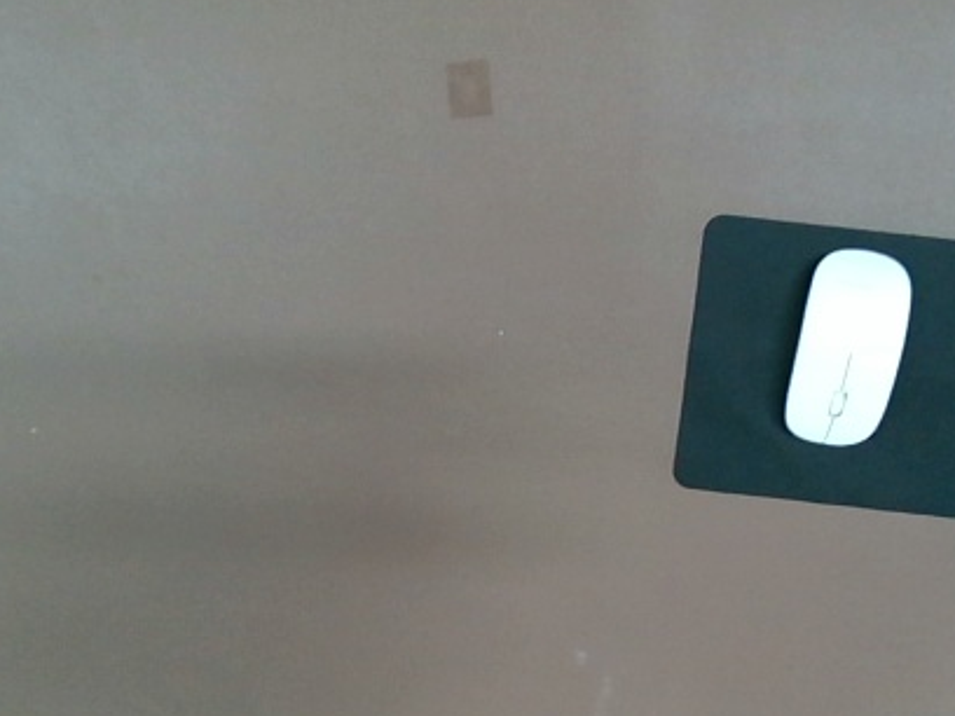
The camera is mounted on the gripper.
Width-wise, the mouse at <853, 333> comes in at 5.9 cm.
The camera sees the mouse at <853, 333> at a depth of 51.0 cm.
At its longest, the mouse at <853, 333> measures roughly 11.2 cm.
